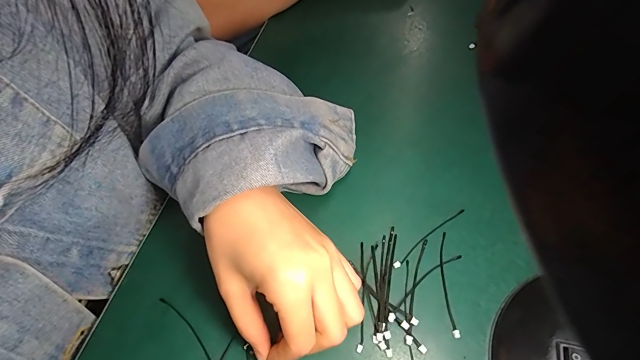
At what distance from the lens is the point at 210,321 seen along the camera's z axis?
23.5 centimetres

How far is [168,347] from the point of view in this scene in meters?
0.226

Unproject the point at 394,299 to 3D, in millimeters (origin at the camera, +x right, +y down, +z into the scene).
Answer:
(51, 82, 235)

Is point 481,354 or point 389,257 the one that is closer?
point 481,354

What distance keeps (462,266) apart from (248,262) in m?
0.155

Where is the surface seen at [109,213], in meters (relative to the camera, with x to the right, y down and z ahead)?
(-0.146, 0.023, 0.239)

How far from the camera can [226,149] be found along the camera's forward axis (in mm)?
205

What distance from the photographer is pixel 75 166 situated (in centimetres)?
22.6

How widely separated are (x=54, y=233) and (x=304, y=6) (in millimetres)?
434

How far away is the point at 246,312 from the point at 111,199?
128 mm

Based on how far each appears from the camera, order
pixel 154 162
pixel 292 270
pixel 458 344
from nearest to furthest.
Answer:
pixel 292 270 → pixel 458 344 → pixel 154 162

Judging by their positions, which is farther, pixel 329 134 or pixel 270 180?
pixel 329 134

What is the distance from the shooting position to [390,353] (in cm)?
21.6

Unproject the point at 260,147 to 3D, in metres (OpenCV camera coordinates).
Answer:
(-0.035, -0.019, 0.203)

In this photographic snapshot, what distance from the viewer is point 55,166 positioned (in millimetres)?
204

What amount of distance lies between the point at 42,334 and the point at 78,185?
95 millimetres

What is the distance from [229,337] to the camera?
22.9 centimetres

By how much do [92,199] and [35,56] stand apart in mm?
91

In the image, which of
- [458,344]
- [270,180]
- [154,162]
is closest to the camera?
[270,180]

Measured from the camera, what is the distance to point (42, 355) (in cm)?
21.6

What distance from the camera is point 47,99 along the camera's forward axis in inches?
8.23

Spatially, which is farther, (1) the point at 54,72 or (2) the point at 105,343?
(2) the point at 105,343

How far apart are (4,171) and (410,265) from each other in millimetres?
247
